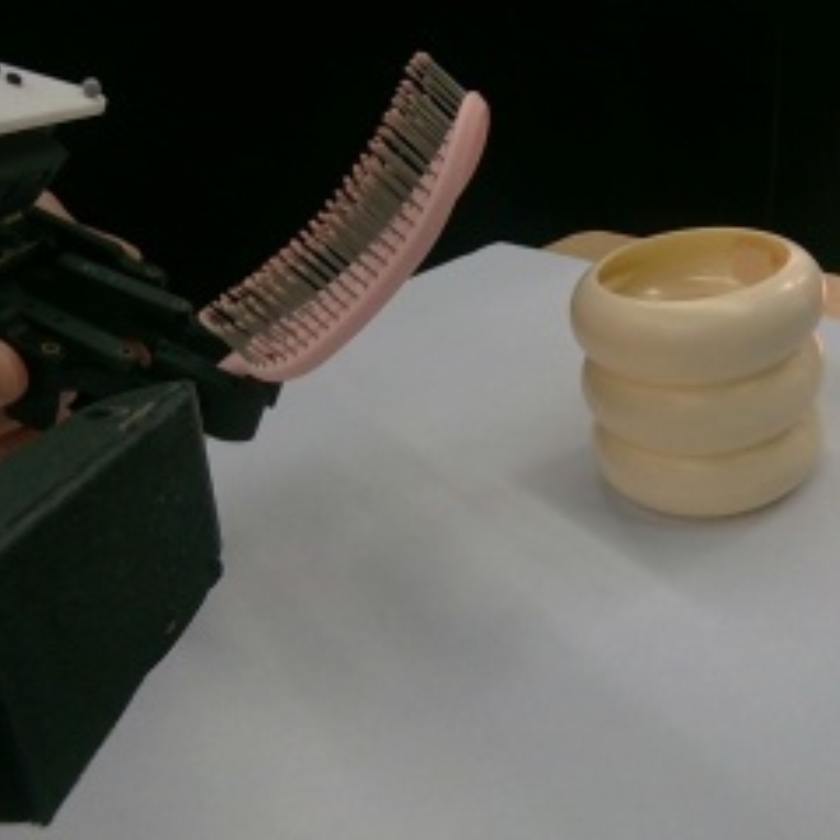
Q: If this photo were cropped to just its right half, would most of the cup survive the crop?
A: yes
Q: With the camera turning leftward, would whatever is at the centre of the current view leave the shot earlier or later than the cup?
A: later
